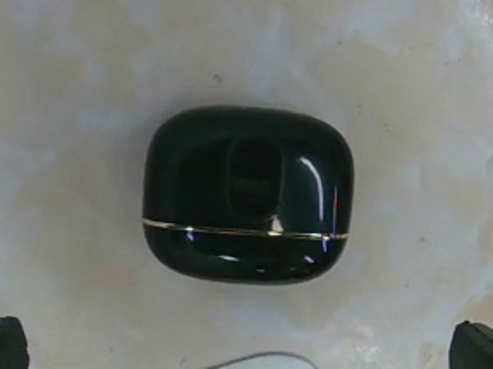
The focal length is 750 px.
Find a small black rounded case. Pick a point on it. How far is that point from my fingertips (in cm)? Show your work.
Where the fingertips would meet: at (231, 343), depth ≈ 14.9 cm
Small black rounded case: at (248, 169), depth ≈ 18.1 cm
Forward = object depth - fingertip depth = 18.1 - 14.9 = 3.2 cm
Right of the fingertips ≈ 0.4 cm
Down from the fingertips ≈ -3.8 cm
Straight-line distance = √(forward² + right² + down²) = √(3.2² + 0.4² + (-3.8)²) = 5.0 cm
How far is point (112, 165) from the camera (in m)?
0.20
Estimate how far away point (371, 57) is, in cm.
19.9
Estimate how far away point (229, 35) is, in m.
0.20
